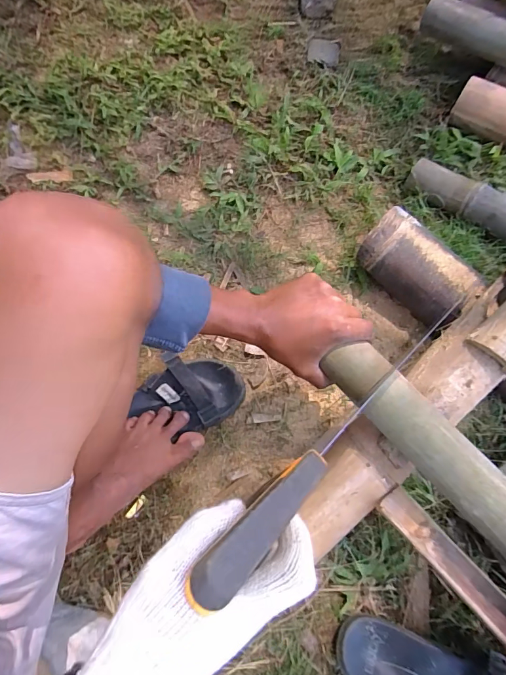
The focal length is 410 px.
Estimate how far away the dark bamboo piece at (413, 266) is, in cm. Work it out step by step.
Endpoints: (370, 231), (461, 310)
True size ≈ 18.6 cm
Size in pixels = √((461 − 370)² + (310 − 231)²) = 121 px
Distance = focal length × true size ÷ size in pixels = 410 × 18.6 ÷ 121 = 63.0 cm
